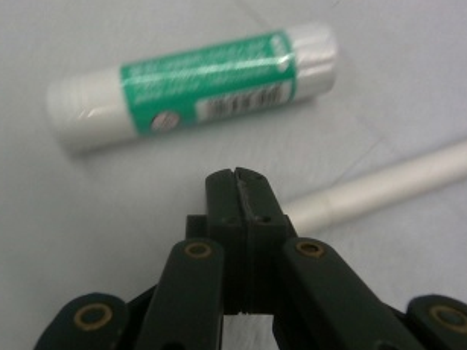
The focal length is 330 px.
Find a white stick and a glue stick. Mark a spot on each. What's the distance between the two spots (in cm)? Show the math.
White stick: pixel (335, 204), depth ≈ 12.3 cm
Glue stick: pixel (157, 95), depth ≈ 10.7 cm
Difference in the image plane ≈ 7.4 cm
Depth difference = 12.3 − 10.7 = 1.6 cm
Distance = √(difference in the image plane² + depth difference²) = √(7.4² + 1.6²) = 7.6 cm
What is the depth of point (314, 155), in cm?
12.7
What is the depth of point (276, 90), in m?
0.111
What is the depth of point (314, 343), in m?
0.057
